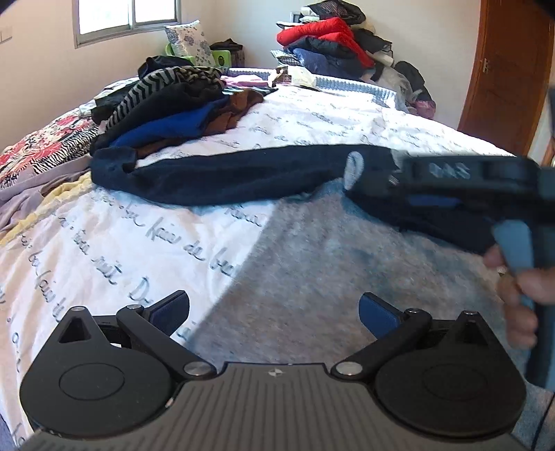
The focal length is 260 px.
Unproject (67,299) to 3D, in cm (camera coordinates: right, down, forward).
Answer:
(-19.1, 6.2, 17.7)

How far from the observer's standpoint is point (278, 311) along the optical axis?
18.6 cm

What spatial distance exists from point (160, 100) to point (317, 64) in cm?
142.8

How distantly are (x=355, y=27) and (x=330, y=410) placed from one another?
7.187 feet

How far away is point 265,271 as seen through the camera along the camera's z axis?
212mm

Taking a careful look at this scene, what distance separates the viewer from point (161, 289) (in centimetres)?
20.0

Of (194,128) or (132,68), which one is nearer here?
(194,128)

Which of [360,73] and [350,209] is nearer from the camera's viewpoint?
[350,209]

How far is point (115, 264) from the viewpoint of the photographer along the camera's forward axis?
21.5 cm

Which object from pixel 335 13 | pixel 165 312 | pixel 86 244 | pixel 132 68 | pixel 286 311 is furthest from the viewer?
pixel 132 68

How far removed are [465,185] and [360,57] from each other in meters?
1.887

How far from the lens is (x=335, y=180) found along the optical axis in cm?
30.3

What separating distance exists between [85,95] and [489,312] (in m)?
2.156

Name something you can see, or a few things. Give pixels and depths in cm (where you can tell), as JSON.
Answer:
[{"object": "small grey sweater", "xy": [330, 271], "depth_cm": 21.5}, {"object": "red jacket", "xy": [332, 37], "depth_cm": 132.2}, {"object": "wooden door", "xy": [502, 69]}, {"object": "floral cloth", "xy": [45, 146]}]

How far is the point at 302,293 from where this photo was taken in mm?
198

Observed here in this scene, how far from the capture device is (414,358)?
60 millimetres

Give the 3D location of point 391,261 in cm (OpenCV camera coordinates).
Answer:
(11.0, 2.7, 22.6)

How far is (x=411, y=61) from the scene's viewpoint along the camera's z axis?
1.701 m
